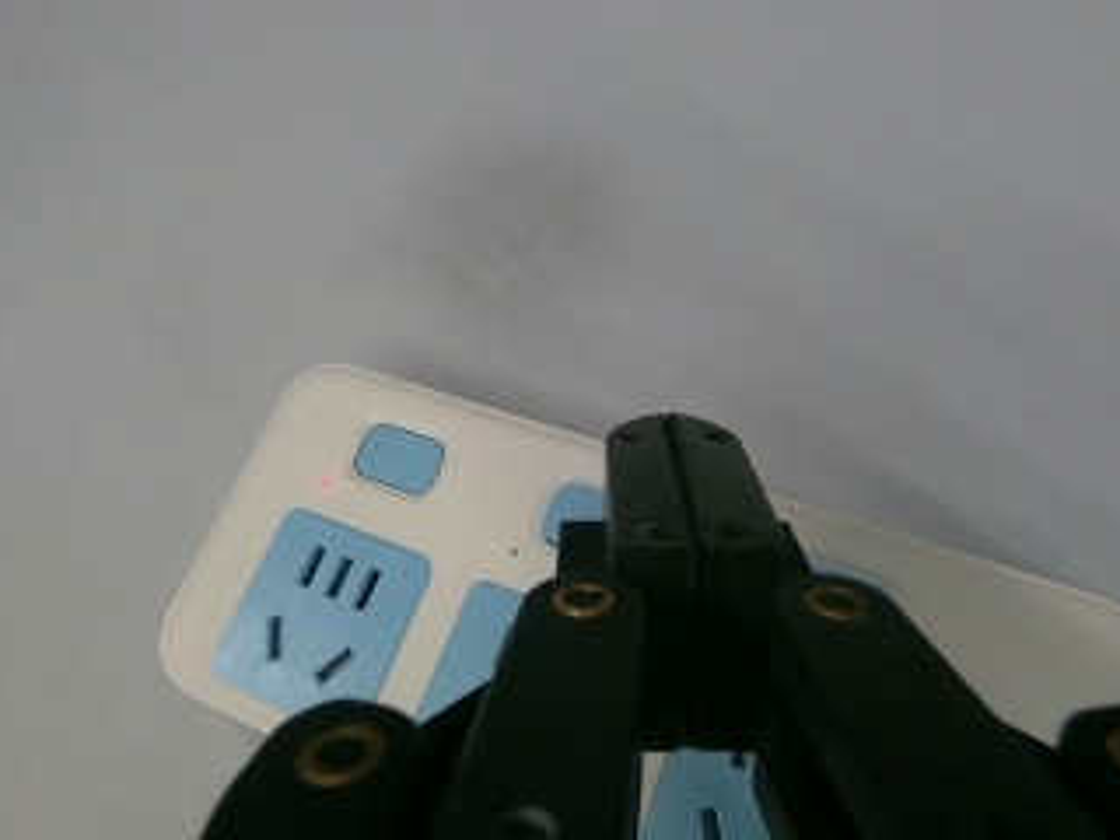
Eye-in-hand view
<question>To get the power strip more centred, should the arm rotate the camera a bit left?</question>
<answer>yes</answer>
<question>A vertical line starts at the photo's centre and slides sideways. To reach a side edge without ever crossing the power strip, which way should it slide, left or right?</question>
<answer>right</answer>
